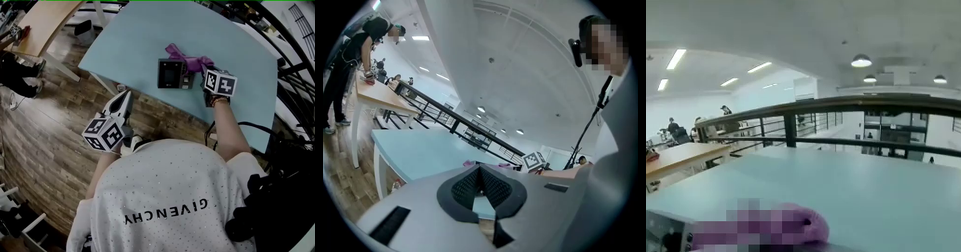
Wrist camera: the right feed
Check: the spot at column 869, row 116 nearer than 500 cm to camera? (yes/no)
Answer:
No
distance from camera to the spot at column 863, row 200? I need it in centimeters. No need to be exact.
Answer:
30 cm
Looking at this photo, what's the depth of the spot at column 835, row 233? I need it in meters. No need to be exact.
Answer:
0.20 m
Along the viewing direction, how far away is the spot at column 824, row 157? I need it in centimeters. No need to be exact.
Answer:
64 cm
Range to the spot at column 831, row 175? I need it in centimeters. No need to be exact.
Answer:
45 cm
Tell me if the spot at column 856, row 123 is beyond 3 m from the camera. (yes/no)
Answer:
Yes
